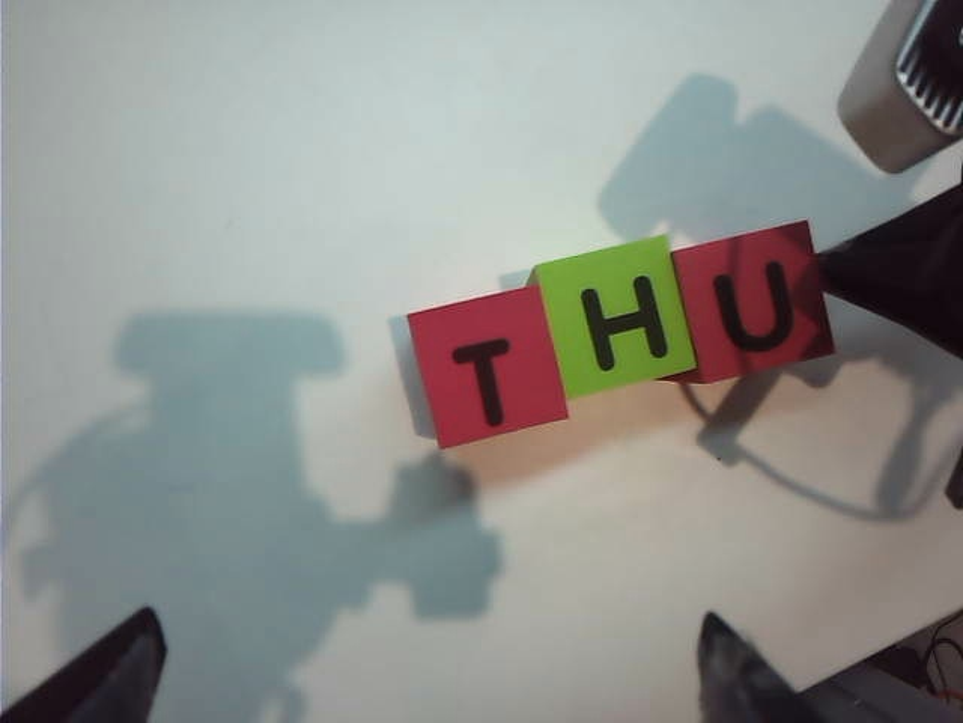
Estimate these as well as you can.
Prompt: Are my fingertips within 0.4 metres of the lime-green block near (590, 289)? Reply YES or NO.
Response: YES

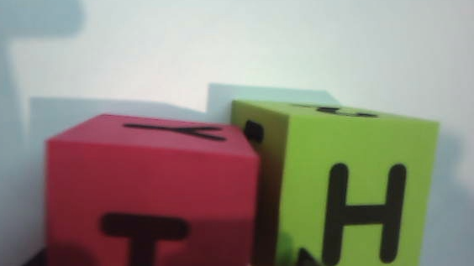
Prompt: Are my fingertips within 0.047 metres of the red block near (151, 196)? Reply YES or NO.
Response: YES

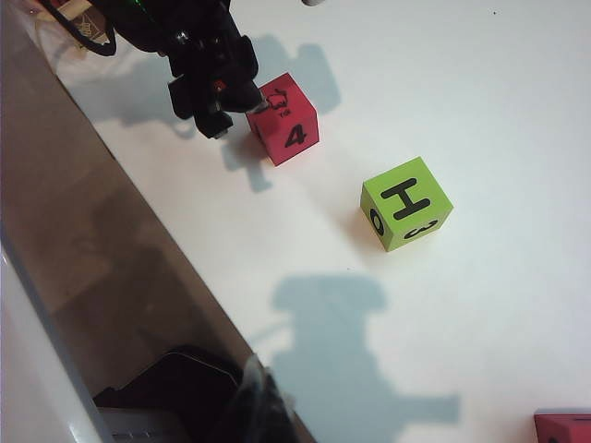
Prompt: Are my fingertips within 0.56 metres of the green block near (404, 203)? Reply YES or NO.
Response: YES

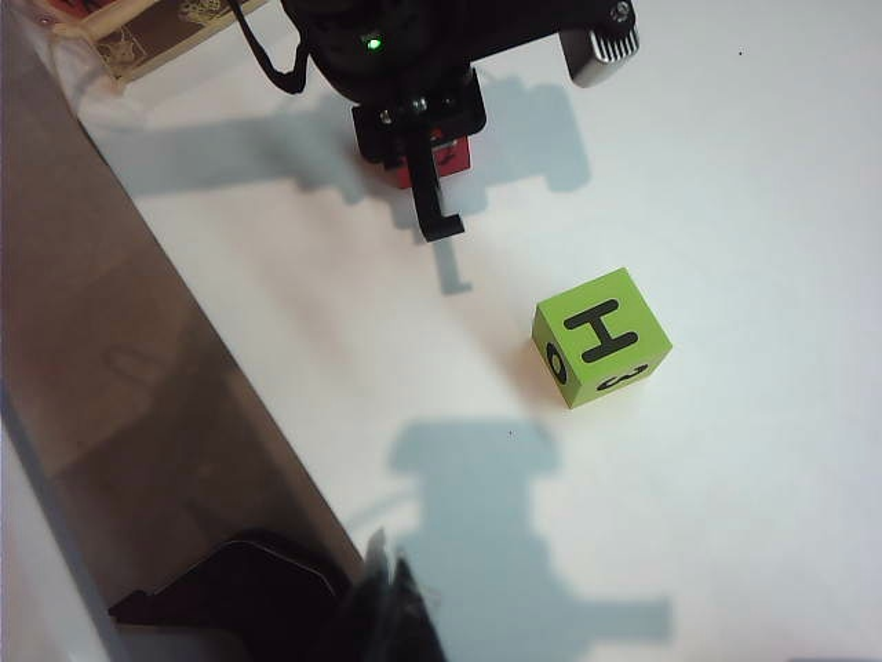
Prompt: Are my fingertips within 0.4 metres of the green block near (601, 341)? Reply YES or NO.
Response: YES

